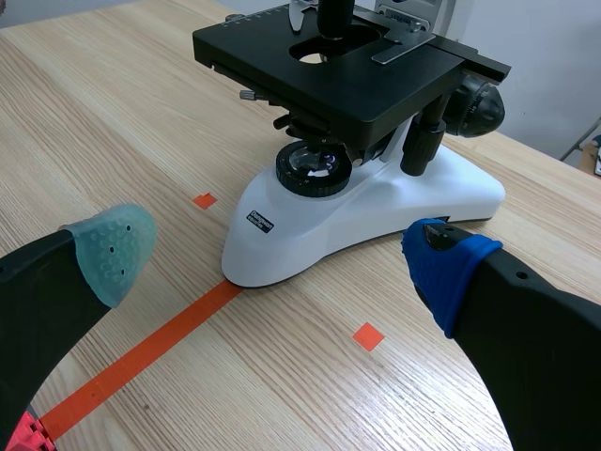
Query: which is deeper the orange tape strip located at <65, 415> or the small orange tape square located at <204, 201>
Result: The small orange tape square
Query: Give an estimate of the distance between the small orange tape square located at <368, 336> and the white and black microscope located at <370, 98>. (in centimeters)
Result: 19.5 cm
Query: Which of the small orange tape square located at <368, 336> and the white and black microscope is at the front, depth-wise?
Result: The white and black microscope
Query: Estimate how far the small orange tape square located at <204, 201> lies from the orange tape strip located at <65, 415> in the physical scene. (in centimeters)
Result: 21.9 cm
